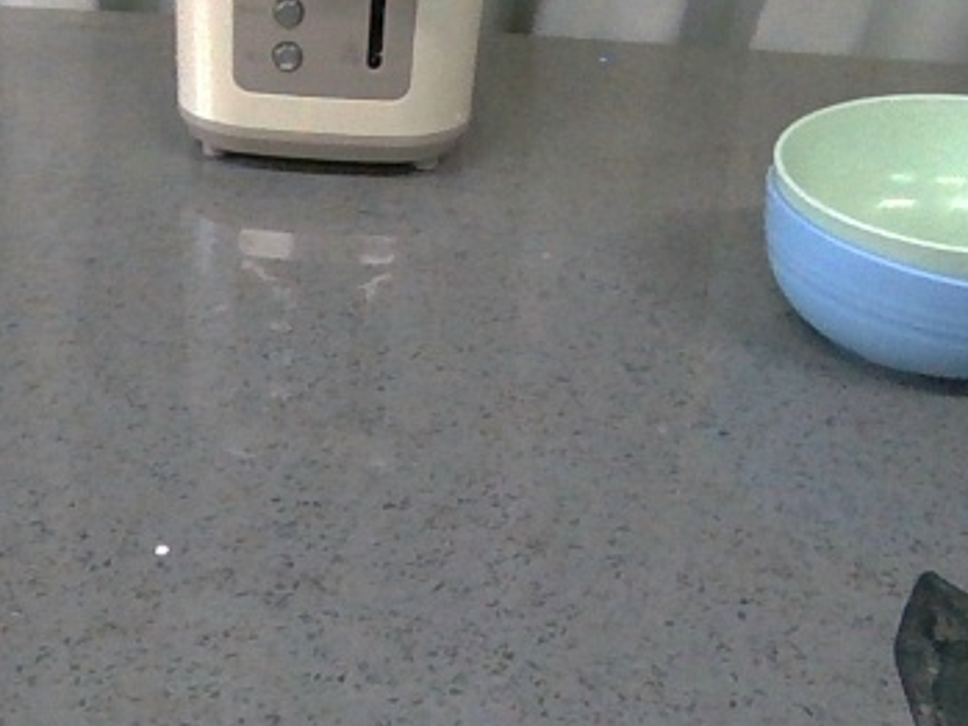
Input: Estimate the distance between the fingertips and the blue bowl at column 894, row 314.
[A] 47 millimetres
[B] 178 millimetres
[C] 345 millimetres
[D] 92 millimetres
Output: [C]
